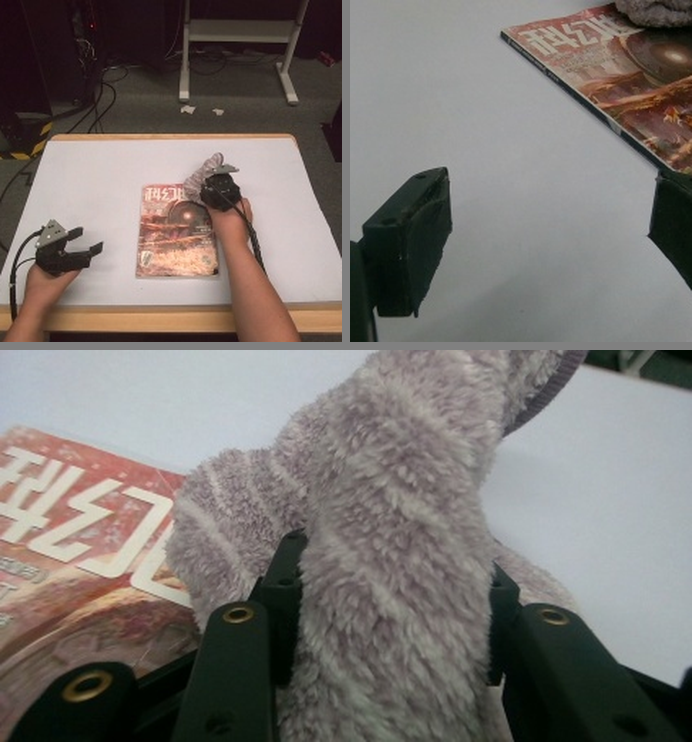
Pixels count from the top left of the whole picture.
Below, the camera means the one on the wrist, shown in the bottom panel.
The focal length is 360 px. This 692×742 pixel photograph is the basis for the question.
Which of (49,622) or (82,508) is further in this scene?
(82,508)

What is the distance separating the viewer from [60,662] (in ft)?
0.366

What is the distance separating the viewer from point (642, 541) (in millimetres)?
169

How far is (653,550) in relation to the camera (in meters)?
0.167

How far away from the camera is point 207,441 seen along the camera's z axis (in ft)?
0.590

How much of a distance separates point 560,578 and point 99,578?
185mm

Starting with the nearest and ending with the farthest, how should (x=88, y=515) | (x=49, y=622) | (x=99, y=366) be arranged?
(x=49, y=622) → (x=88, y=515) → (x=99, y=366)

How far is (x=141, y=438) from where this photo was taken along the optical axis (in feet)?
0.580

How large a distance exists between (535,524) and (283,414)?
14.2 cm

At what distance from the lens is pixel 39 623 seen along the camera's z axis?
0.386 feet

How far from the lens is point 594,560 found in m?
0.161

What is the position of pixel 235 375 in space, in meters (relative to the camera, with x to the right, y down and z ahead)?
(-0.064, -0.100, 0.208)

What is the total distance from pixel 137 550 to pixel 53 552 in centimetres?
3.0

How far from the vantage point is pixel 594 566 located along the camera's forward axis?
0.524 ft

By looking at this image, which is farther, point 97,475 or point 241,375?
point 241,375

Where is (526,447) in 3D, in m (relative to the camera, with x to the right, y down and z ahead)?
(0.100, -0.055, 0.196)

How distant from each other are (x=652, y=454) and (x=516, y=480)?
90 millimetres

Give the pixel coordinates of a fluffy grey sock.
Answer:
(392, 513)
